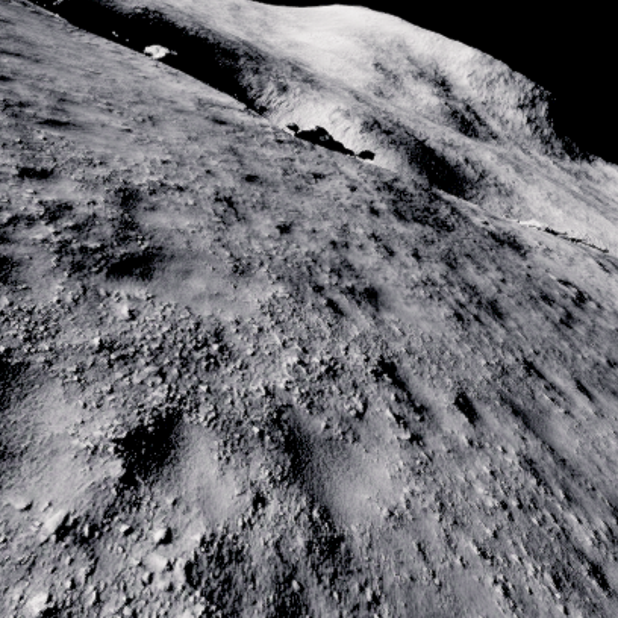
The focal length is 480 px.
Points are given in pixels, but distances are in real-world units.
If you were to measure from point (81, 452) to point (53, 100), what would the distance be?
792cm

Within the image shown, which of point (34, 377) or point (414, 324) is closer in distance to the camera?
point (34, 377)

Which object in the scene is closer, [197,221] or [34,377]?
[34,377]

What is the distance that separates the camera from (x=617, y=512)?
19.1ft

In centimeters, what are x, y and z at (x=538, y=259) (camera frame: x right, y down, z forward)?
(841, -192, 1891)

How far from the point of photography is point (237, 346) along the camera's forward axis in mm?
4545

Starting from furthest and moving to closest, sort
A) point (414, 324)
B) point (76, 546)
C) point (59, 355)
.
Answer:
1. point (414, 324)
2. point (59, 355)
3. point (76, 546)

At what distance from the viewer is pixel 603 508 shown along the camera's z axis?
5.74m

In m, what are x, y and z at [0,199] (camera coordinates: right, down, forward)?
(-3.10, -1.10, 4.49)

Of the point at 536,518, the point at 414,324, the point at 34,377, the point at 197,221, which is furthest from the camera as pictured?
the point at 414,324

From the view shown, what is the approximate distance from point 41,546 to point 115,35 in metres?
22.2

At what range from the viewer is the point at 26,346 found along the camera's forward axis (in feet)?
10.3

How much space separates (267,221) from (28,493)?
21.0 feet

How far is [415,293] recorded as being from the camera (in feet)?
30.3

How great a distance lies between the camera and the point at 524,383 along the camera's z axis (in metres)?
7.98

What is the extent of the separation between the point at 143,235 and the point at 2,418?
323 cm

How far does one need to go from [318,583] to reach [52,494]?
5.04 ft

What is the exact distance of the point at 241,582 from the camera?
264 centimetres

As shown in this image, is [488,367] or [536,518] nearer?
[536,518]

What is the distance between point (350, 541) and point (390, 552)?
0.31 m

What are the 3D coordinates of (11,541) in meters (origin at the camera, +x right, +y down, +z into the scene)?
(-1.34, 1.04, 2.15)

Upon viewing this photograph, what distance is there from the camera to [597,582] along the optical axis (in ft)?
14.6

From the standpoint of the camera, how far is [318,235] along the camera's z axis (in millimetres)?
9127
